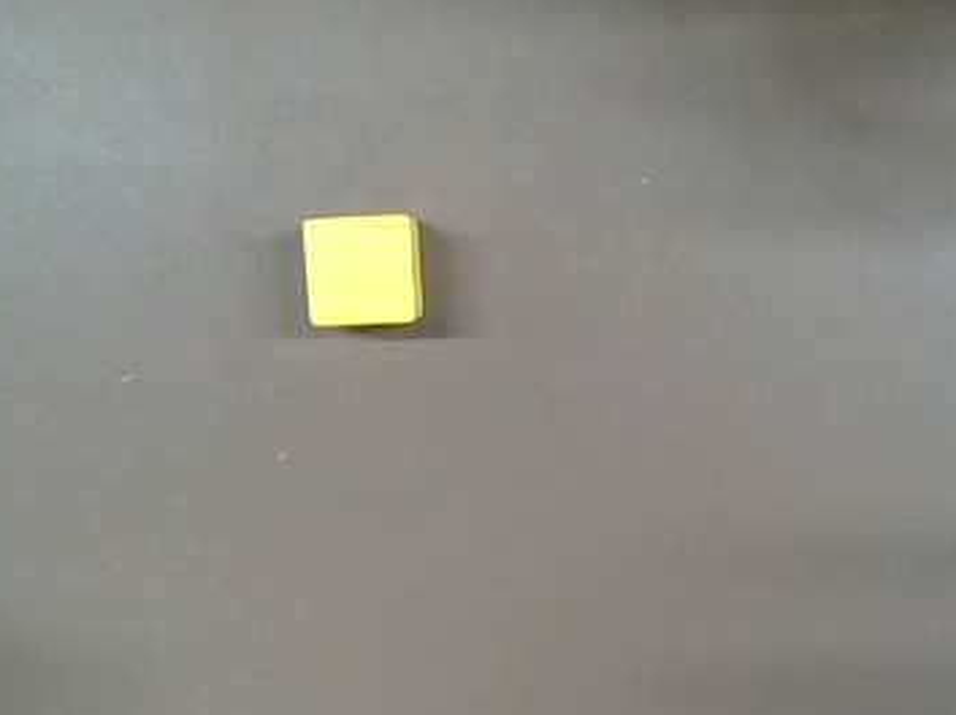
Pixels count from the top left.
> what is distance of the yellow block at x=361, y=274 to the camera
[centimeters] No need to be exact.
Maybe 49 cm.
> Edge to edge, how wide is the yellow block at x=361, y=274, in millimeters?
About 57 mm, judging by the image.
